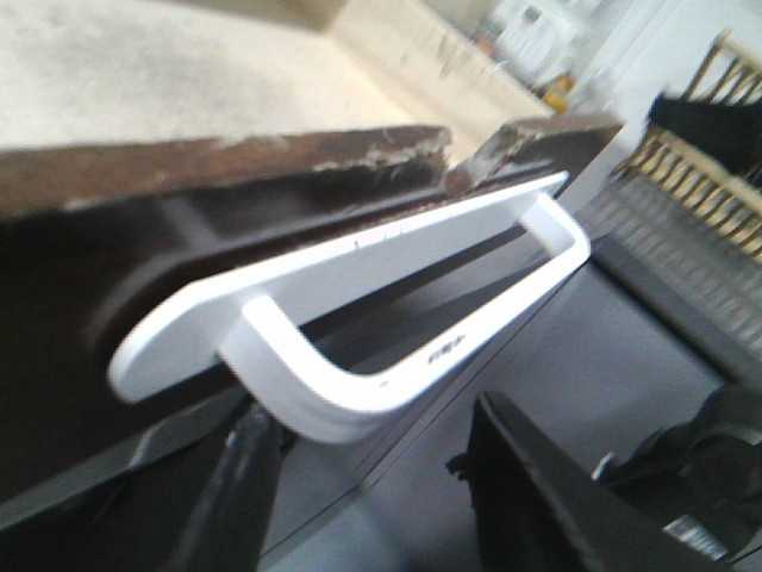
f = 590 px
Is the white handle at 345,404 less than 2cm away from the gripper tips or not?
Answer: no
